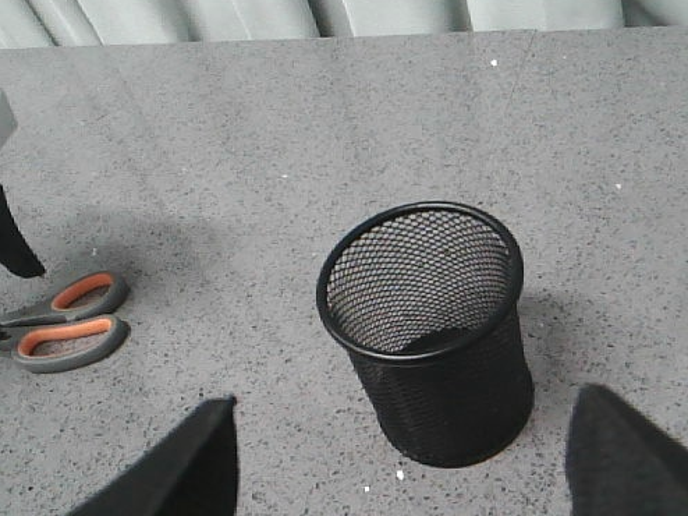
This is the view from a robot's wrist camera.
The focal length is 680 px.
The forward distance from the fingertips along the gripper's pointing direction to the scissors is three hundred one millimetres.
The arm's lateral step to align the jaws with the scissors is two hundred fourteen millimetres left.
